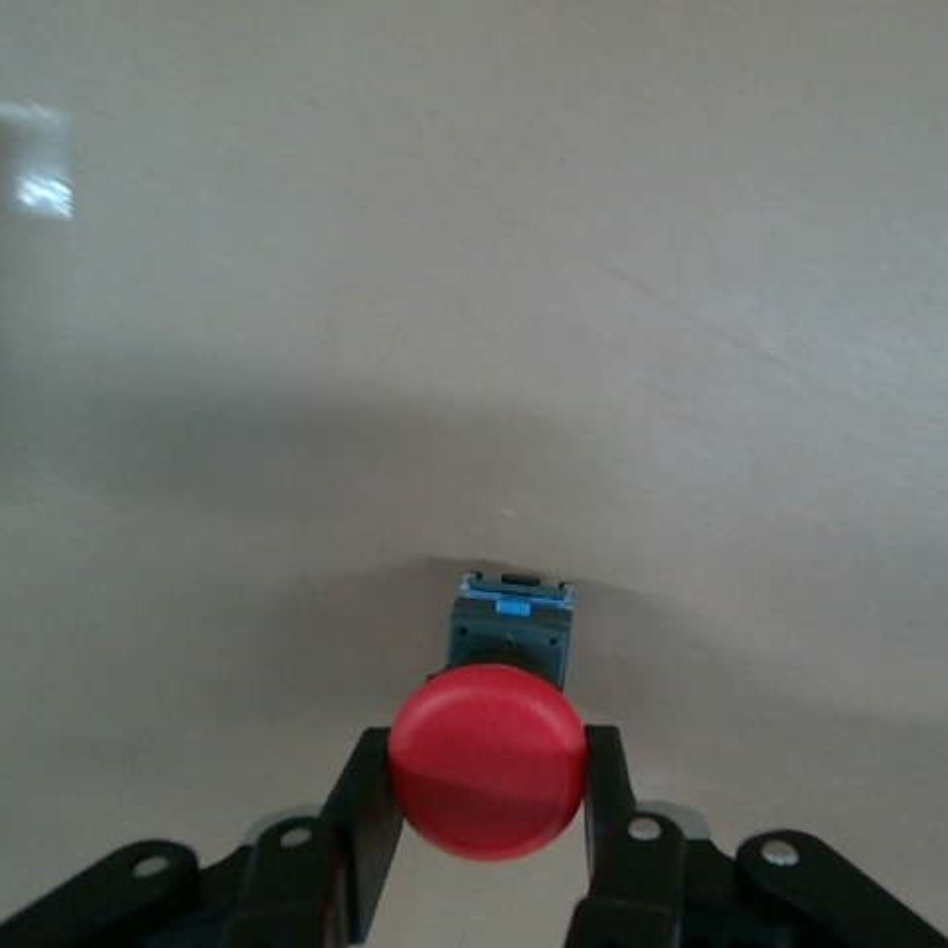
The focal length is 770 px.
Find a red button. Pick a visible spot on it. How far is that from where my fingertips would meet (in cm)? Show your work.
Where the fingertips would meet: pixel (491, 771), depth ≈ 16.4 cm
Red button: pixel (486, 745), depth ≈ 15.1 cm
Ahead = object depth - fingertip depth = 15.1 - 16.4 = -1.3 cm
Right of the fingertips ≈ 0.0 cm
Down from the fingertips ≈ -1.0 cm
Total distance = sqrt(ahead^2 + right^2 + down^2) = sqrt((-1.3)^2 + 0.0^2 + (-1.0)^2) = 1.6 cm
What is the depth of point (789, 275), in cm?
22.5
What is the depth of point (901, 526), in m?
0.234
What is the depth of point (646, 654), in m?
0.241
